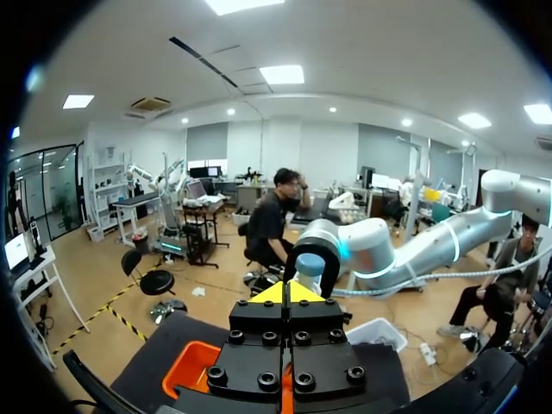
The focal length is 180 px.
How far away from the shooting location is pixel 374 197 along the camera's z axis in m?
4.344

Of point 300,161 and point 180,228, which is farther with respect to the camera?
point 300,161

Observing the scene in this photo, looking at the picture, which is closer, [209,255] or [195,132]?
[209,255]

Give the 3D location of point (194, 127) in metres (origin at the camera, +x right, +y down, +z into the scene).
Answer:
(-2.939, -2.884, 4.932)

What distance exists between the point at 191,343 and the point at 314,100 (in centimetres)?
378.0

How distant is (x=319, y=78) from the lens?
2.215m

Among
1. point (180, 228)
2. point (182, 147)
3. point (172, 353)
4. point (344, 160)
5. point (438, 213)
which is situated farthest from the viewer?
point (182, 147)

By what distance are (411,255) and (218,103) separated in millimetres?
3909

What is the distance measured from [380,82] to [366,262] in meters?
2.905

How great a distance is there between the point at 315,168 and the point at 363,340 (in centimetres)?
438.6

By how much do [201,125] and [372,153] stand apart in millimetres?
5190

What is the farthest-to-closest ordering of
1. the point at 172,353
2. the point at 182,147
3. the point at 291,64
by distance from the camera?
1. the point at 182,147
2. the point at 291,64
3. the point at 172,353

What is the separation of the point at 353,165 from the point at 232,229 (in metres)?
3.554

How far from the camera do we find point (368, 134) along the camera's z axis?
4354mm

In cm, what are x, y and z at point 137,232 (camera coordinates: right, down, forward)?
(-219.8, 24.9, 207.5)

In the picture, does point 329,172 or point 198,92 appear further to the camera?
point 329,172

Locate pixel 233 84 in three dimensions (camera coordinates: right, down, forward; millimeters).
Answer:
(-852, -2177, 2364)

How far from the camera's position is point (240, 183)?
4.189 meters

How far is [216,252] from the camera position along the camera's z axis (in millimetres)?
2442

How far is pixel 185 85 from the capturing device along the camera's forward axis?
2.094 meters

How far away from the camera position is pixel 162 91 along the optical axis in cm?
205.5

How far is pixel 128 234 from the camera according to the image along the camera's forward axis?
254.4 centimetres

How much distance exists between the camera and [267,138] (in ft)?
15.624
